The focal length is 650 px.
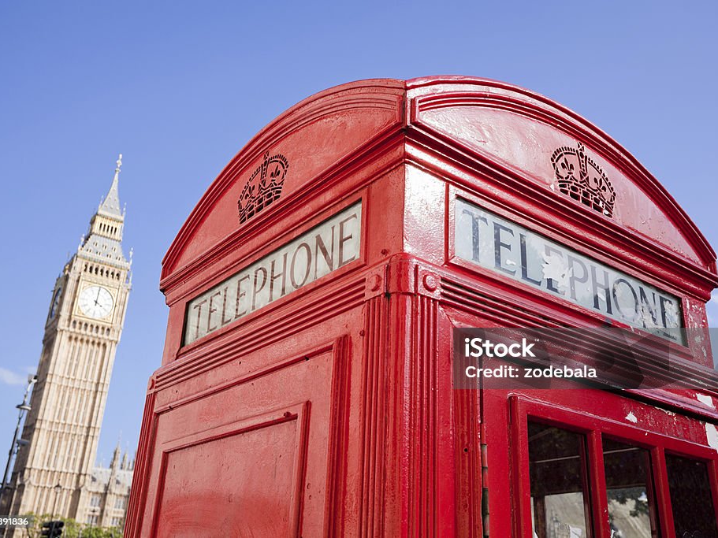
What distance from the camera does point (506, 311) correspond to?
2198 millimetres

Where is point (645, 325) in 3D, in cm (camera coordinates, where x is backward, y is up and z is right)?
(-281, -25, 126)

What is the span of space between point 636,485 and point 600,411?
31 centimetres

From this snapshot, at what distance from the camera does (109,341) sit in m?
69.0

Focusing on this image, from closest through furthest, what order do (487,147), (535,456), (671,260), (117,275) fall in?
1. (535,456)
2. (487,147)
3. (671,260)
4. (117,275)

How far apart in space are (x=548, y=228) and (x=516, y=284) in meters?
0.41

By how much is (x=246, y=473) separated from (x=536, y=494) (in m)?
1.02

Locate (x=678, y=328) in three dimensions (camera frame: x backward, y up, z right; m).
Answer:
(-2.99, -0.28, 1.50)

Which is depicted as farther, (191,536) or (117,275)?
(117,275)

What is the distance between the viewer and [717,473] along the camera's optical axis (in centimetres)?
270

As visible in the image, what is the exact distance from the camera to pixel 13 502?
61640 mm

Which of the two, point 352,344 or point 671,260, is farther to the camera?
point 671,260

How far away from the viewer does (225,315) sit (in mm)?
2992

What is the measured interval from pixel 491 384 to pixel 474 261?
1.45 feet

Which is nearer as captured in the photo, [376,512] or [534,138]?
[376,512]

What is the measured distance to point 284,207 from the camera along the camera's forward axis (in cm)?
274

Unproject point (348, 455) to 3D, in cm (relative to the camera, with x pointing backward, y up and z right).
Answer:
(-192, -55, -3)

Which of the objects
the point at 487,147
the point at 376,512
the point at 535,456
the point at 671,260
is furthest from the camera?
the point at 671,260

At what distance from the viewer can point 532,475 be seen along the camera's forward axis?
2098mm

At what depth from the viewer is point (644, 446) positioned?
240 cm

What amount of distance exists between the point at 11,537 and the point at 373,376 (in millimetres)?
65344

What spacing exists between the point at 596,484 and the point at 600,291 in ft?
2.74

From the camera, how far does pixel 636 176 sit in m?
3.22
